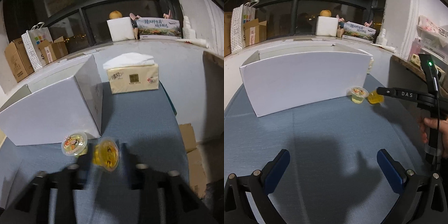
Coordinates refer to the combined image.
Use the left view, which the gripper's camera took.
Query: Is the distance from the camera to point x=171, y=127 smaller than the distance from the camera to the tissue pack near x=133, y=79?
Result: yep
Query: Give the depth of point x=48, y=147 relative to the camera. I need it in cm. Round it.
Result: 19 centimetres
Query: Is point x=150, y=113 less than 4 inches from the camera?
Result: nope
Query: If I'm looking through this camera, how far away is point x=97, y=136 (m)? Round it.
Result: 0.19 metres
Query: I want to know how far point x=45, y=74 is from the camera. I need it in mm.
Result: 290 millimetres
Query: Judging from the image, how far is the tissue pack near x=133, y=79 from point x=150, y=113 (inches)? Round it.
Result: 4 inches
